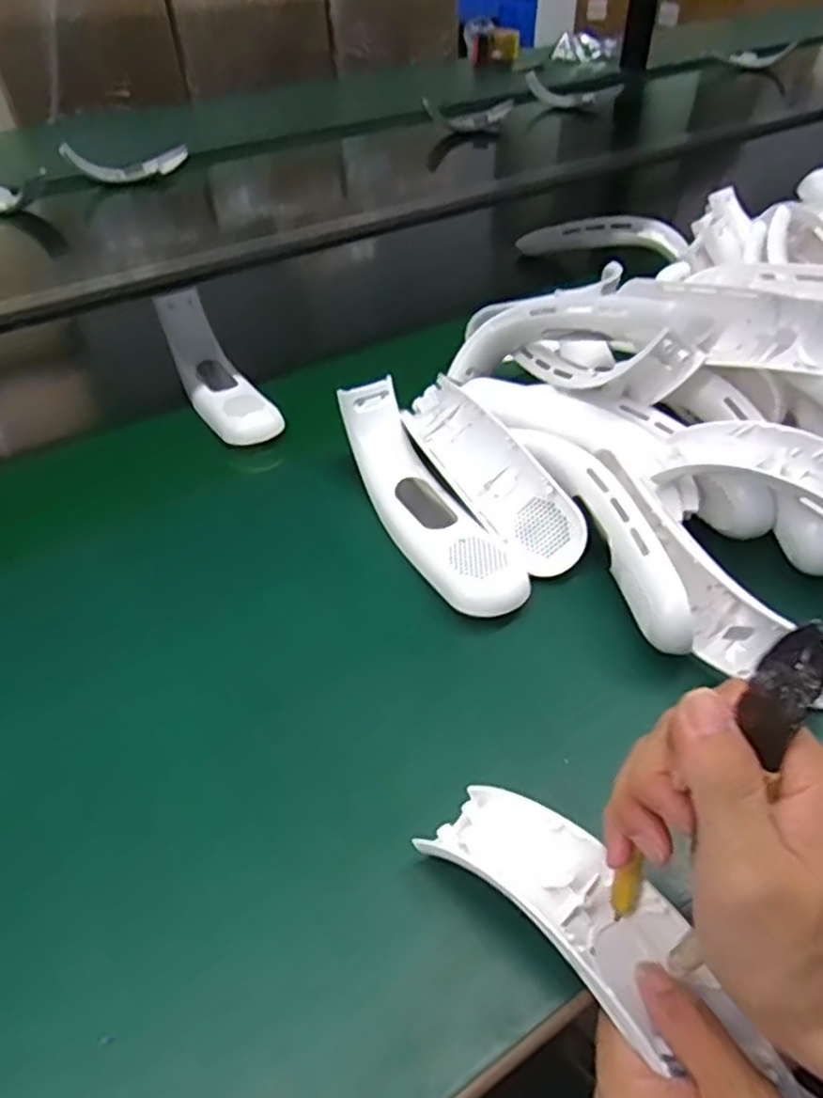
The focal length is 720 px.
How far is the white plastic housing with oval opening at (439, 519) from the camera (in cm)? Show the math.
Opposite edges: (343, 390), (502, 616)
Physical span ~ 18.1 cm
Apparent span = sqrt((502 - 343)**2 + (616 - 390)**2) = 276 px
Distance = focal length * physical span / apparent span = 720 * 18.1 / 276 = 47.2 cm
